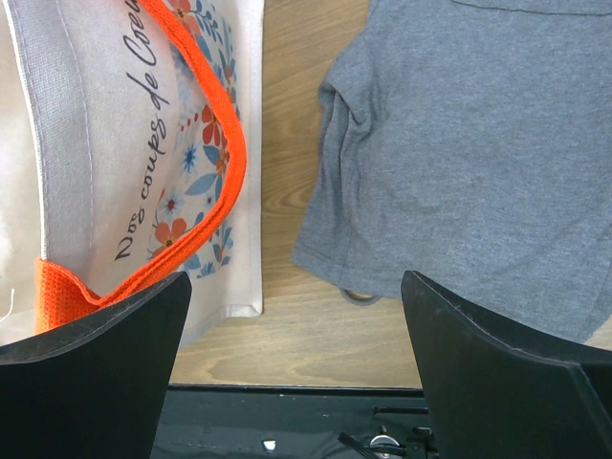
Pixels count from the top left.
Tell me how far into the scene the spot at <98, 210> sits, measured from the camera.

18.2 cm

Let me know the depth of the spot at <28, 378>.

6.5 cm

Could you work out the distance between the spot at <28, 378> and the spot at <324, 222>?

27.9 cm

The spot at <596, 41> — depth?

25.3 cm

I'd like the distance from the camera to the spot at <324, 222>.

33.4 cm

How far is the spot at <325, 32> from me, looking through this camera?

35.9 cm

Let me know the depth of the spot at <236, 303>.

38.8 cm

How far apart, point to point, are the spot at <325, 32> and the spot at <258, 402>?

38.3 cm

